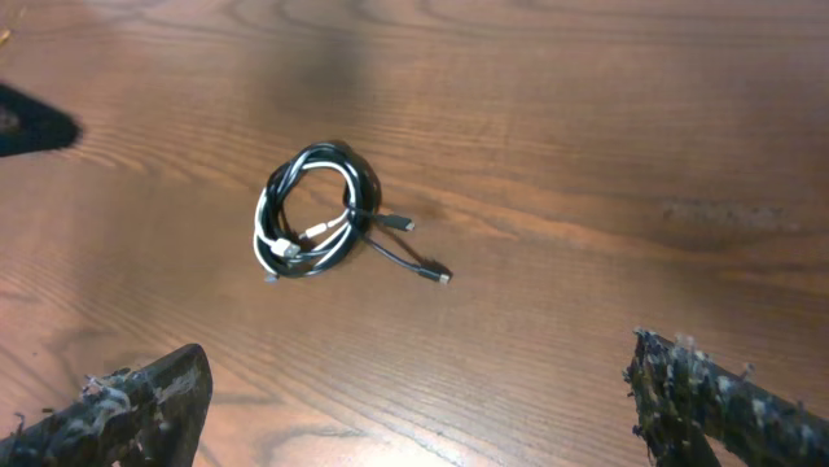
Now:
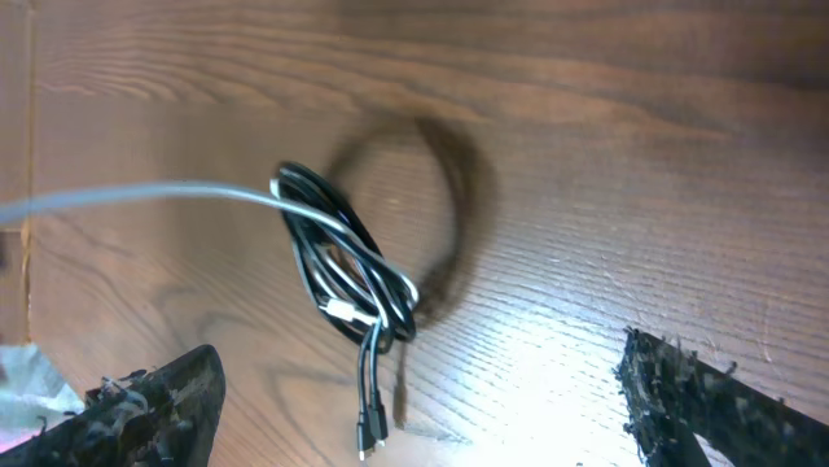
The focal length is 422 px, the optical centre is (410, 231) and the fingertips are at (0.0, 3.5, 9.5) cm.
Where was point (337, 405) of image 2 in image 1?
[254, 423]
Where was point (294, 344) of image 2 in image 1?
[223, 374]
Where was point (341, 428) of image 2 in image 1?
[253, 443]
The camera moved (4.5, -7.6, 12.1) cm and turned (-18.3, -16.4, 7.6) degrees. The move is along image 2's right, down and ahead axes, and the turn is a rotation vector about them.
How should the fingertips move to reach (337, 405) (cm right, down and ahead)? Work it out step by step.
In image 1: (254, 423)
Lens distortion: small
Corrected for the turn = (254, 423) rotated by (18.3, 16.4, -7.6) degrees = (404, 279)
Shift in y = 279 - 405 = -126 px
Pixels from centre = 279 - 231 = 48 px
Depth = (focal length · move down - pixels from centre · move ahead) / shift = (422 · (-7.6) - 48 · 12.1) / (-126) = (-3207.2 - 580.8) / (-126) = -3788 / (-126) = 30.1 cm
Right of the camera = (x - centre x) · depth / focal length = (337 - 410) · 30.1 / 422 = -5.2 cm
Down from the camera = (y - centre y) · depth / focal length = (405 - 231) · 30.1 / 422 = 12.4 cm
From the fingertips = (right, down, depth) - fingertips = (-5.2, 12.4, 30.1) - (0.0, 3.5, 9.5) = (-5.2, 8.9, 20.6) cm
Between the fingers? no
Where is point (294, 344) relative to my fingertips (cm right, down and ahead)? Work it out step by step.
In image 1: (223, 374)
Lens distortion: small
Corrected for the turn = (223, 374) rotated by (18.3, 16.4, -7.6) degrees = (370, 242)
Shift in y = 242 - 344 = -102 px
Pixels from centre = 242 - 231 = 11 px
Depth = (focal length · move down - pixels from centre · move ahead) / shift = (422 · (-7.6) - 11 · 12.1) / (-102) = (-3207.2 - 133.1) / (-102) = -3340.3 / (-102) = 32.7 cm
Right of the camera = (x - centre x) · depth / focal length = (294 - 410) · 32.7 / 422 = -9.0 cm
Down from the camera = (y - centre y) · depth / focal length = (344 - 231) · 32.7 / 422 = 8.8 cm
From the fingertips = (right, down, depth) - fingertips = (-9.0, 8.8, 32.7) - (0.0, 3.5, 9.5) = (-9.0, 5.3, 23.2) cm
Between the fingers? no
